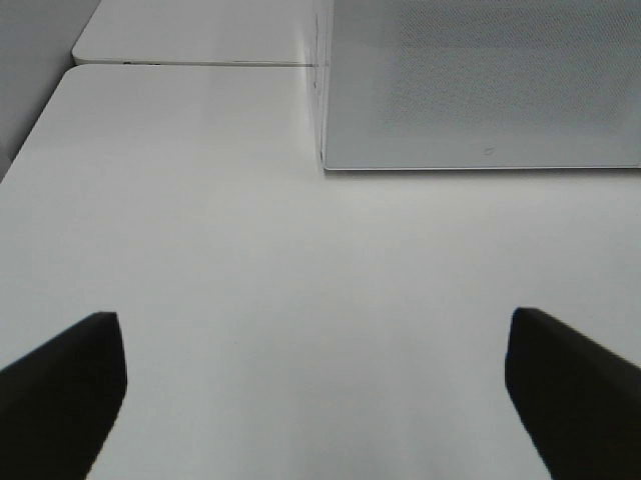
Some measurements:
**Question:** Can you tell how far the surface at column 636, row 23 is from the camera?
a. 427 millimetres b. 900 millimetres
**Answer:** a.

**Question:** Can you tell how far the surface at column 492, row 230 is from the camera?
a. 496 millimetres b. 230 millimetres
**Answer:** a.

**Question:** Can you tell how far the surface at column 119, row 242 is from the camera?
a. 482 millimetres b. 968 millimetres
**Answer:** a.

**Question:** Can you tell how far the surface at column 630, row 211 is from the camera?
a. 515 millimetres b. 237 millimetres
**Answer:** a.

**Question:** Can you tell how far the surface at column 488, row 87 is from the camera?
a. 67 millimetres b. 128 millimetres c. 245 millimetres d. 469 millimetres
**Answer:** d.

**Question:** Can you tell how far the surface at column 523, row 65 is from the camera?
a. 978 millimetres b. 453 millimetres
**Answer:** b.

